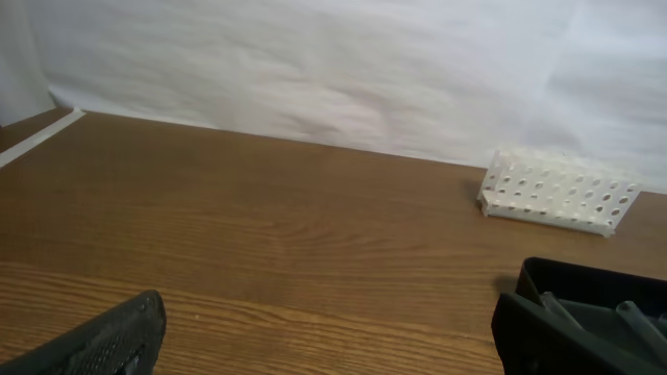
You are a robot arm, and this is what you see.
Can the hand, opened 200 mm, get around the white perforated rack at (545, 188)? Yes.
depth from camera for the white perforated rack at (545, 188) 447 mm.
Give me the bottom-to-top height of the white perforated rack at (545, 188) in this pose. 91 mm.
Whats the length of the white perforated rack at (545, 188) 191 mm.
